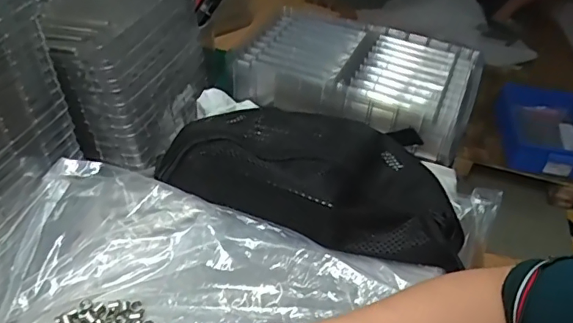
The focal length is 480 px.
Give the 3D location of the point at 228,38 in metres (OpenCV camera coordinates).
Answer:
(-0.107, -0.226, 0.879)

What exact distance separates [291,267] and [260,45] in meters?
0.318

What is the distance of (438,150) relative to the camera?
0.521m

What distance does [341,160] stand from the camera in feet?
1.406

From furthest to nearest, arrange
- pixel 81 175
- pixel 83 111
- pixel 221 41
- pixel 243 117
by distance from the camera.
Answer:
pixel 221 41 > pixel 243 117 > pixel 83 111 > pixel 81 175

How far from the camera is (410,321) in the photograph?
31.3cm

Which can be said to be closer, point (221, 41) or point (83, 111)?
point (83, 111)

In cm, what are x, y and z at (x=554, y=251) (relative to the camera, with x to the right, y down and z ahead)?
(86.2, 28.7, 153.9)

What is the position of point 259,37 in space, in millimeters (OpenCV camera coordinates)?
(-36, -164, 633)

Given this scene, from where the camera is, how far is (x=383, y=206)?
42.9cm

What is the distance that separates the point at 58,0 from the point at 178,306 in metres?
0.339

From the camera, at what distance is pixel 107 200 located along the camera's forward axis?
46.2 cm

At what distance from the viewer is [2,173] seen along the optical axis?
36.1cm

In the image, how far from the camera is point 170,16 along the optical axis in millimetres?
490

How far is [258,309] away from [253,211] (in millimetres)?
91

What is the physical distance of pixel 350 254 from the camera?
42.4cm

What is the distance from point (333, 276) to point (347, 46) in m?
0.322

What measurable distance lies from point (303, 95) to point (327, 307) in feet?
0.815

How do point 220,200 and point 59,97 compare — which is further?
point 220,200

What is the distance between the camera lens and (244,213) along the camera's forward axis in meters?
0.449

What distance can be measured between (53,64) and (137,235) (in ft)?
0.536

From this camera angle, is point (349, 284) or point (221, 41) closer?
point (349, 284)

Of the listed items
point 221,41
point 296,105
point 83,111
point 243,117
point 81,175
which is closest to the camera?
point 81,175
